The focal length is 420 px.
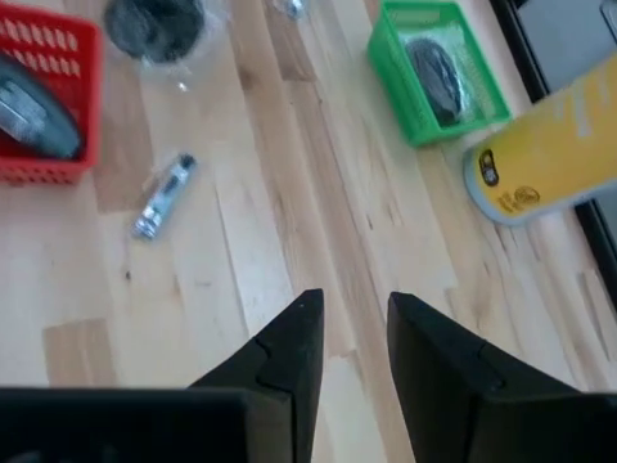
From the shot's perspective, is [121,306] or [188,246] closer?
[121,306]

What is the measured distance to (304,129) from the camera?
40.1cm

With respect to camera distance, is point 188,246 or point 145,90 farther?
point 145,90

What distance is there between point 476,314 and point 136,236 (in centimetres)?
32.2

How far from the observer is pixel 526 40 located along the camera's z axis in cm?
56.7

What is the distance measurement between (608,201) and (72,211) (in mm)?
2430

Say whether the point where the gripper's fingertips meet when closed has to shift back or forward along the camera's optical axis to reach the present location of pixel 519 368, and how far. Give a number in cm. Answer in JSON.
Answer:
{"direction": "back", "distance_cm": 4.4}

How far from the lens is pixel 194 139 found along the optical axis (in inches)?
13.97

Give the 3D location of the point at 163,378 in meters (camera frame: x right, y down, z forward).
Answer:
(-0.101, 0.103, 0.292)

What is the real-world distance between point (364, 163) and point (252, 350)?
1.186ft

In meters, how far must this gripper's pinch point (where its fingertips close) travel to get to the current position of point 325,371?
0.248

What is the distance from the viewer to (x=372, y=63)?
460mm

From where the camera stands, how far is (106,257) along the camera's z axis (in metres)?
0.301

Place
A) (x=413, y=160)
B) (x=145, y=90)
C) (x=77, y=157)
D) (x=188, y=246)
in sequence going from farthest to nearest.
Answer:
(x=413, y=160) → (x=145, y=90) → (x=188, y=246) → (x=77, y=157)

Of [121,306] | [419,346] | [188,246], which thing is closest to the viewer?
[419,346]

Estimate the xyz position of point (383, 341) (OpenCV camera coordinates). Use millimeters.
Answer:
(66, 97, 366)

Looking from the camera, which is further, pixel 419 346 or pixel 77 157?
pixel 77 157

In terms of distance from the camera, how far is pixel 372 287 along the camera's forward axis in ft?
1.238

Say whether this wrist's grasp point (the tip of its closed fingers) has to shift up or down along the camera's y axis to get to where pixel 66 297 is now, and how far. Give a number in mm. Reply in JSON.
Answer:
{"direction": "down", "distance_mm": 26}

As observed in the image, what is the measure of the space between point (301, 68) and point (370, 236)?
0.599 feet

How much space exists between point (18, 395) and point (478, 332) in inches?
16.86

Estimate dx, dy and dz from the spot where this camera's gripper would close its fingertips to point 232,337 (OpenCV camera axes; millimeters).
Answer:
(-71, 62, 209)

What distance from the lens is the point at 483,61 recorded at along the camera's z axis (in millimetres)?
447

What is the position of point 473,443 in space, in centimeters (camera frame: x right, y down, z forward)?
(2.4, 3.1, 6.0)

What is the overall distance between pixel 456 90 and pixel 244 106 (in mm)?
224

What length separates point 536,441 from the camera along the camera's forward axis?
0.045 metres

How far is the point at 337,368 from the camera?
1.123 feet
